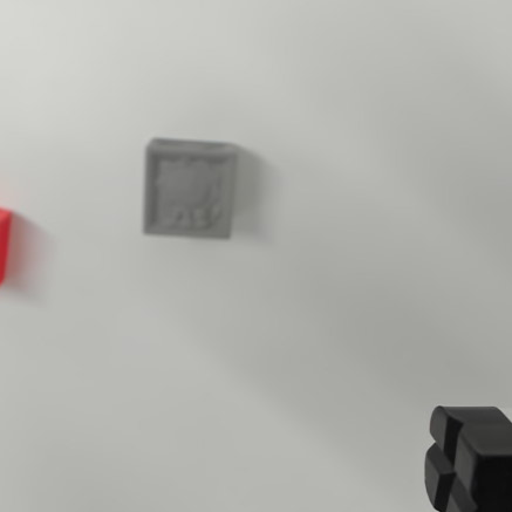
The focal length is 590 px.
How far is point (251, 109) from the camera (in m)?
0.393
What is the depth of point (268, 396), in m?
0.451
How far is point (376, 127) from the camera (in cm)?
39.7
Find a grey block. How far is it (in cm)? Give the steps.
Location: (190, 173)
Edges: (145, 185), (233, 191)
Span in pixels = √((233 - 145)² + (191 - 185)²) = 88 px
Actual span ≈ 5.3 cm
Depth = focal length · actual span / span in pixels = 590 · 5.3 / 88 = 35.5 cm
